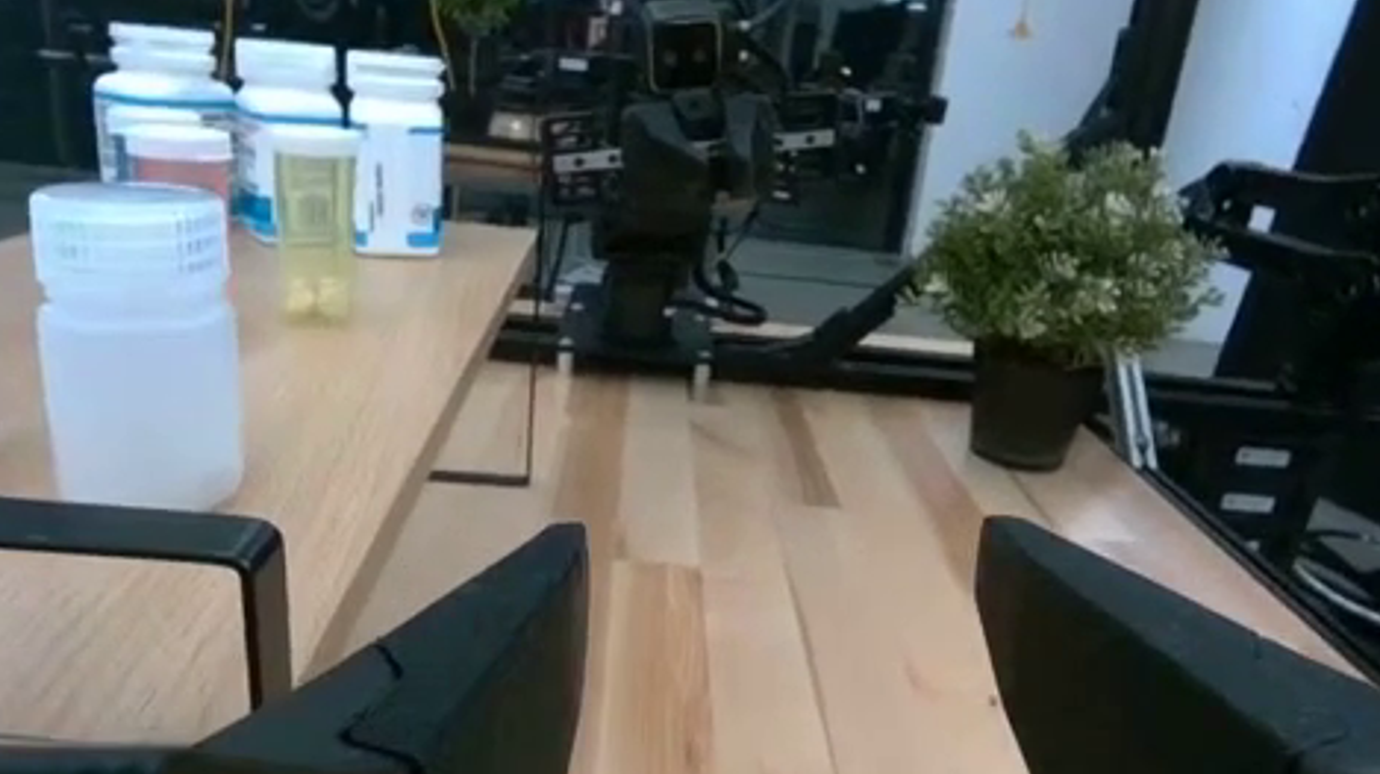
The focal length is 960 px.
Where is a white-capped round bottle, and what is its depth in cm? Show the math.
Position in the image: (395, 98)
Endpoints: (397, 77), (397, 254)
Size in the image = 254 - 77 = 177 px
Actual size: about 7.3 cm
Depth = focal length * actual size / size in the image = 960 * 7.3 / 177 = 39.6 cm
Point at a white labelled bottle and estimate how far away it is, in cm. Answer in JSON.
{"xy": [166, 75], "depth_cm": 40.9}
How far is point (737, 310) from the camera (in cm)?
82.3
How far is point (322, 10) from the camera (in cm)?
344.9
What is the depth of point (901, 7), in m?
3.770
